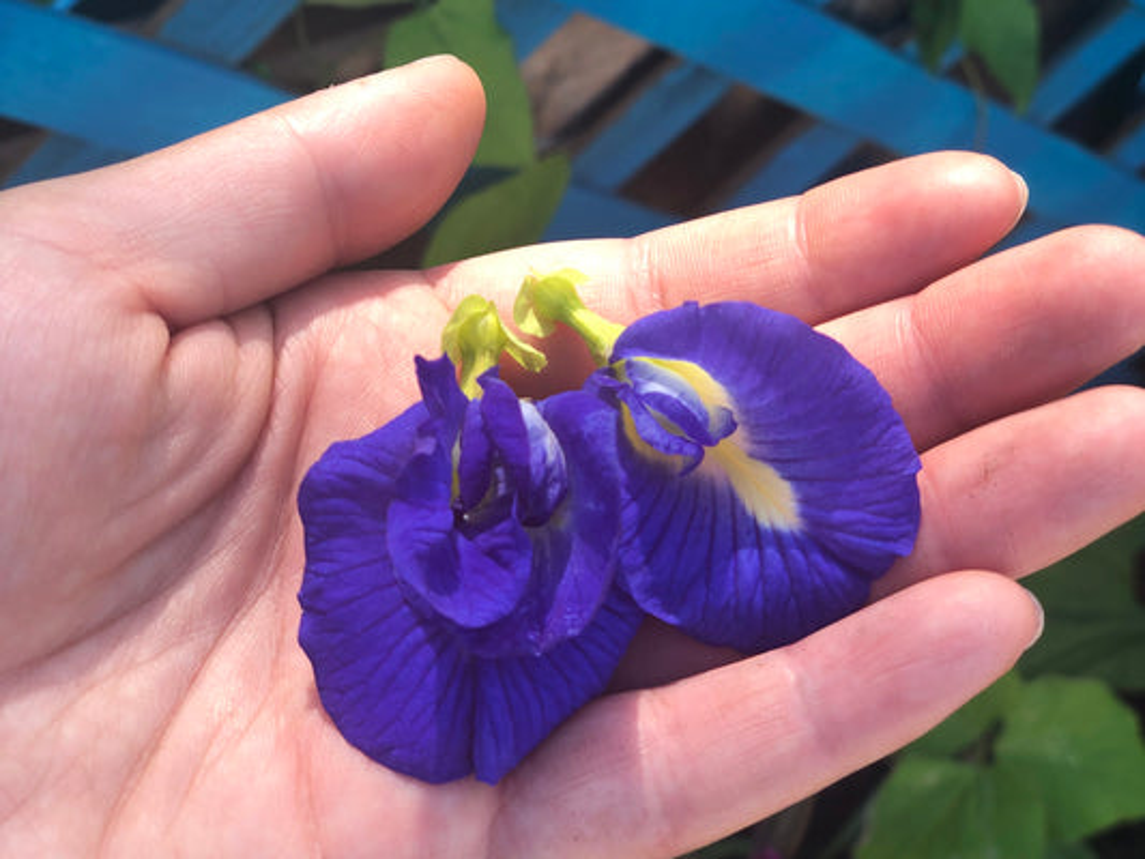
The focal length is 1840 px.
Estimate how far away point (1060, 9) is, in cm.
32.8
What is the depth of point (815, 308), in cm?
25.5
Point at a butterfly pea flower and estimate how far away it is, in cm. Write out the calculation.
Position in the image: (462, 572)
Opposite edges: (419, 778), (497, 331)
Size in pixels = √((497 − 419)² + (778 − 331)²) = 454 px
Real size ≈ 5.7 cm
Distance from the camera = focal length × real size / size in pixels = 1840 × 5.7 / 454 = 23.1 cm
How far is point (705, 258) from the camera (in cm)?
25.7
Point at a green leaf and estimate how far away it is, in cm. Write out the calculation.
Position in the image: (501, 213)
Opposite edges: (424, 260), (568, 175)
Size in pixels = √((568 − 424)² + (260 − 175)²) = 167 px
Real size ≈ 2.4 cm
Distance from the camera = focal length × real size / size in pixels = 1840 × 2.4 / 167 = 26.4 cm
